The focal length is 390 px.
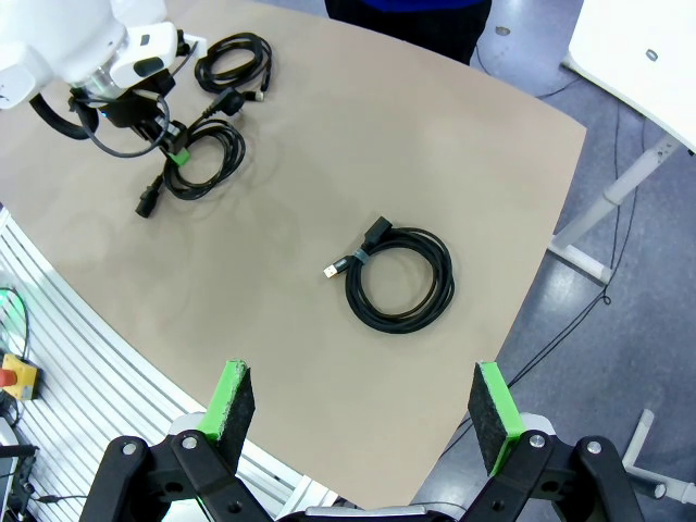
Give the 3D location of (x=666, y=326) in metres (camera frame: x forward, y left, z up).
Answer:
(1.202, -1.266, -0.227)

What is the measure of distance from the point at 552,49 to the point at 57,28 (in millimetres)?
2101

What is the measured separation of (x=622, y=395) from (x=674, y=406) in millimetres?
301

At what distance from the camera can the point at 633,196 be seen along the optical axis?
135.8cm

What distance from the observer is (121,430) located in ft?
1.89

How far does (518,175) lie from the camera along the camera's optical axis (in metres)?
0.48

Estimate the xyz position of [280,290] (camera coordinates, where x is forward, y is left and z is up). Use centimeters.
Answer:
(46.5, 8.4, -2.5)

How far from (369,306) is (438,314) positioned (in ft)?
0.26

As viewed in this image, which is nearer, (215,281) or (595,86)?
(215,281)

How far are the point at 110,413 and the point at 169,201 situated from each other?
402 millimetres

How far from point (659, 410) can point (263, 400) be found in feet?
5.01

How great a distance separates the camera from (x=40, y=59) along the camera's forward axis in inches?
9.79

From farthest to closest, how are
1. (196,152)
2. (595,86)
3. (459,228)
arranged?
(595,86), (196,152), (459,228)

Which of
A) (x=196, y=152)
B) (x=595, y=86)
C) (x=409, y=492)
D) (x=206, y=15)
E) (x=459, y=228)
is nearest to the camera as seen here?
(x=409, y=492)

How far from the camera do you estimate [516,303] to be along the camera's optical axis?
17.15 inches

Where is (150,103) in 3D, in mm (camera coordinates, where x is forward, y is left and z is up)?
(392, 234, 195)

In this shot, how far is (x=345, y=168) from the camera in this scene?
0.50m

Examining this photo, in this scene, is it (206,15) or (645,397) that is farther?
(645,397)

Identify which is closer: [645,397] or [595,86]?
[645,397]

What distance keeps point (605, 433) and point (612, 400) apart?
0.12 metres

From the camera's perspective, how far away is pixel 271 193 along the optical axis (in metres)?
0.50

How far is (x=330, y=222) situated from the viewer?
0.48m

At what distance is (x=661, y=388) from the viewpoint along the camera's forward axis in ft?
3.75
